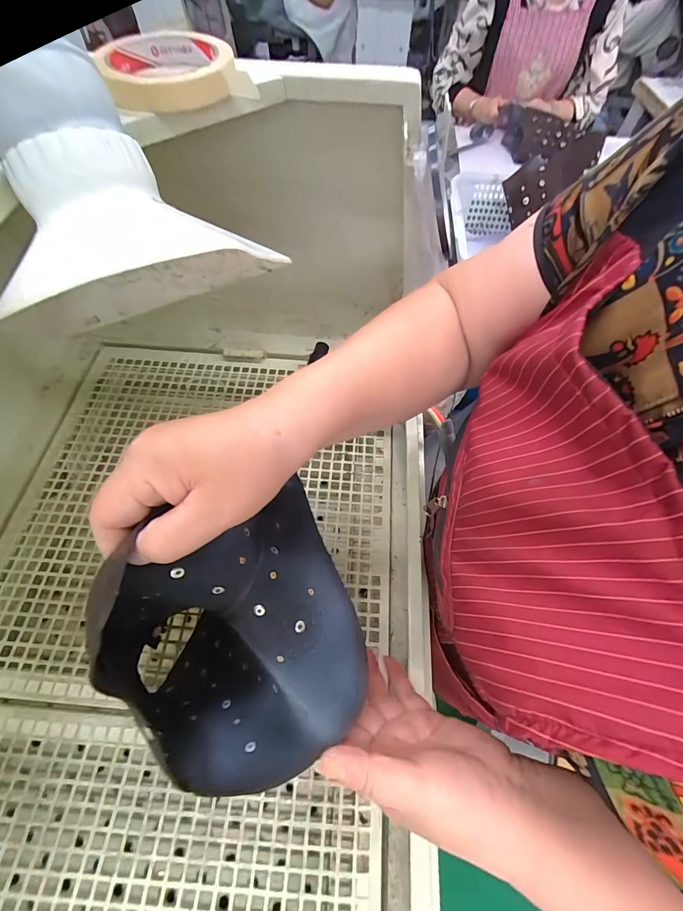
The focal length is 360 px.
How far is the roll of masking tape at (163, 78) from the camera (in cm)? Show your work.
Opposite edges: (101, 75), (234, 56)
Real size ≈ 10.1 cm
Size in the image = √((234 - 101)² + (75 - 56)²) = 134 px
Distance = focal length × real size / size in the image = 360 × 10.1 / 134 = 27.1 cm
